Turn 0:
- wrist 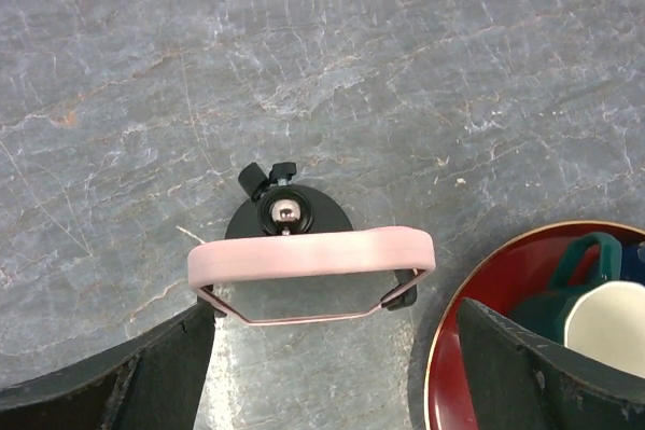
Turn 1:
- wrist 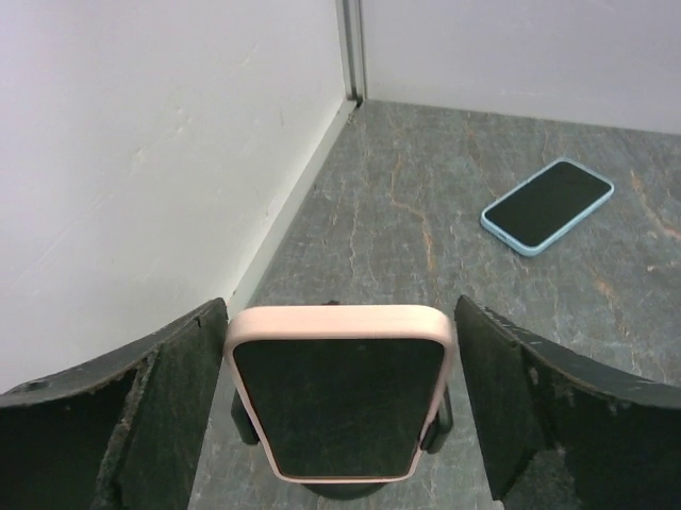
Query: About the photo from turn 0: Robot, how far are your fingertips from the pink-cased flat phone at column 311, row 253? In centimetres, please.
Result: The pink-cased flat phone at column 311, row 253 lies roughly 3.2 centimetres from the fingertips.
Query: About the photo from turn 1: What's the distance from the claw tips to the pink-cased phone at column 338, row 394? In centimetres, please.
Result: Distance from the fingertips to the pink-cased phone at column 338, row 394: 3.2 centimetres.
